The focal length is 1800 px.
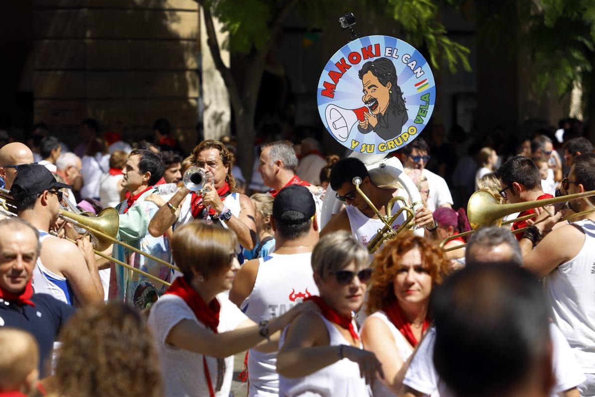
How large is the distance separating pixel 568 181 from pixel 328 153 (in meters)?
16.4

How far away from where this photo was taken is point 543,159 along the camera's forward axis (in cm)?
1772

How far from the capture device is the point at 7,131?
83.7 feet

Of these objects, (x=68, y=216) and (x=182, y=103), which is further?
(x=182, y=103)

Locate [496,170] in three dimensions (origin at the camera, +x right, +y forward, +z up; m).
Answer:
(1.11, 10.05, 0.15)

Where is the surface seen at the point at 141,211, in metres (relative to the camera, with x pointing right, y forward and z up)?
(-0.96, 11.05, -0.08)

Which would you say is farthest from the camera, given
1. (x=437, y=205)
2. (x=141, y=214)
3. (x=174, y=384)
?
(x=437, y=205)

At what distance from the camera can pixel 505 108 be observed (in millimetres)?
28831

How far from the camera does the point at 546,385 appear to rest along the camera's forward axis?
392 centimetres

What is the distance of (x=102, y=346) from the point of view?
4.63 m

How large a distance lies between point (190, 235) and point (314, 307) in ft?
1.73

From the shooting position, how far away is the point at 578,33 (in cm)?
2003

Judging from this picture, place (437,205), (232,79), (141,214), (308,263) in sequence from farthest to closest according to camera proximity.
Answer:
(232,79)
(437,205)
(141,214)
(308,263)

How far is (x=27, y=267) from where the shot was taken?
6713mm

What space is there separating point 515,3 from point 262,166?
429 inches

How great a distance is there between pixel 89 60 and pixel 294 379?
58.6 feet

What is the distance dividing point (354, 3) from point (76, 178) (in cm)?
481

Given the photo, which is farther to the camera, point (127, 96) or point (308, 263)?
point (127, 96)

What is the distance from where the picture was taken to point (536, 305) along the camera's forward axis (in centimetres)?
390

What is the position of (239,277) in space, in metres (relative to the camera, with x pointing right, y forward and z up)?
(-0.26, 7.99, -0.35)

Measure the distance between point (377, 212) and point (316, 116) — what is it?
1017 inches

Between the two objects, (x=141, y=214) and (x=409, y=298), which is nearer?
(x=409, y=298)

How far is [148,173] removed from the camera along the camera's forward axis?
11.9 meters
